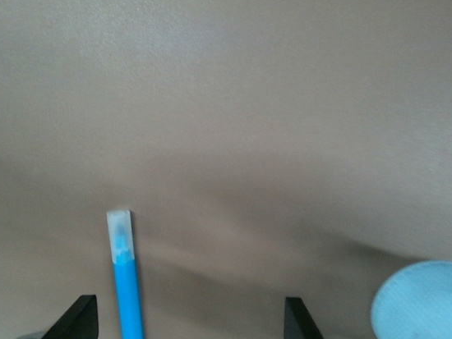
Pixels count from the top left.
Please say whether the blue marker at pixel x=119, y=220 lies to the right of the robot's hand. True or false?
false
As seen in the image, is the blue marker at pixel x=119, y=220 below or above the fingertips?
In the image, the blue marker at pixel x=119, y=220 is above the fingertips.
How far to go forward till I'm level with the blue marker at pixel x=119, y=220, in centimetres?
5.6 cm more.
